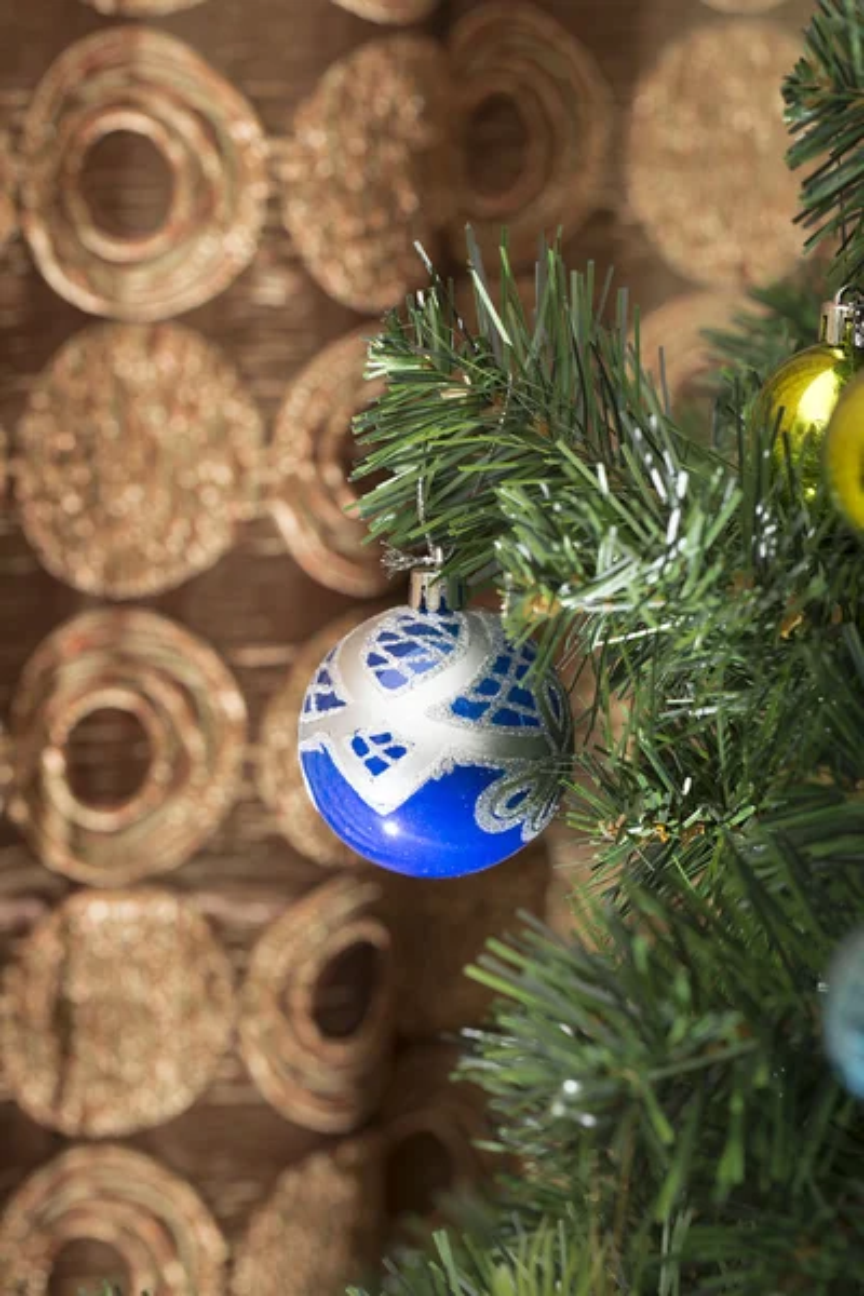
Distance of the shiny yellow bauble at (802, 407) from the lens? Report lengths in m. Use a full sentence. The estimated depth of the shiny yellow bauble at (802, 407) from the camera is 0.435 m.
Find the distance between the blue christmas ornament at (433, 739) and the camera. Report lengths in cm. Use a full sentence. In camera coordinates, the blue christmas ornament at (433, 739) has a depth of 45.4 cm.
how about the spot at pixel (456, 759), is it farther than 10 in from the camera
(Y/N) Y
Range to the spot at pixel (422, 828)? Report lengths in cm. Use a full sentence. The spot at pixel (422, 828) lies at roughly 45.8 cm from the camera.
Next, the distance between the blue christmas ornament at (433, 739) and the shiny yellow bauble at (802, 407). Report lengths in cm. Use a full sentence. The blue christmas ornament at (433, 739) and the shiny yellow bauble at (802, 407) are 11.3 cm apart.
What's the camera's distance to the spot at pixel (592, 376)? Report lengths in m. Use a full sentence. Looking through the camera, the spot at pixel (592, 376) is about 0.450 m away.
